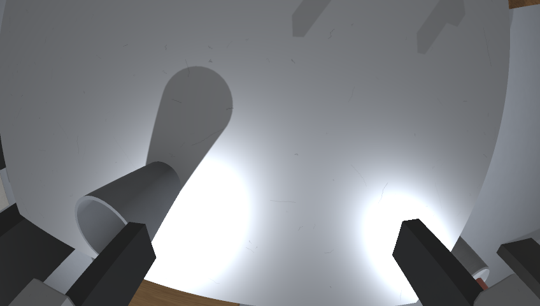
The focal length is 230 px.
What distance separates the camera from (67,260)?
56.31 inches

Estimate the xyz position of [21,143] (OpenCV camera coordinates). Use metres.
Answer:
(-0.437, -0.017, 0.226)

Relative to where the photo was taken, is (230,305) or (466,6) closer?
(466,6)

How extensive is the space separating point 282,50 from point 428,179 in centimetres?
20.9

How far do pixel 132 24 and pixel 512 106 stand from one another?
1854mm

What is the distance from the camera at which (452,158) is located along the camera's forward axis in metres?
0.204

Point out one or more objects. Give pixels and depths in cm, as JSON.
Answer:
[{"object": "cup", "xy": [129, 203], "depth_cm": 13.7}]

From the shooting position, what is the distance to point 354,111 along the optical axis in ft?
0.644

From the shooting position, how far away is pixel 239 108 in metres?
0.200

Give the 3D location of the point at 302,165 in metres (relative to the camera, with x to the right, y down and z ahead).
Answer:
(0.031, 0.012, 0.214)

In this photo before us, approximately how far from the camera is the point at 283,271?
25.7cm

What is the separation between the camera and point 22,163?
23.8 centimetres

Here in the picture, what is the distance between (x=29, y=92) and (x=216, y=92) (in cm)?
32.6

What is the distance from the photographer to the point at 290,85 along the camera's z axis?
19.2 cm

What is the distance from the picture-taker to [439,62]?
6.88 inches

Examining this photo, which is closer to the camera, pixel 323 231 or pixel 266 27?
pixel 266 27

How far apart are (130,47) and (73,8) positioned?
0.129 metres
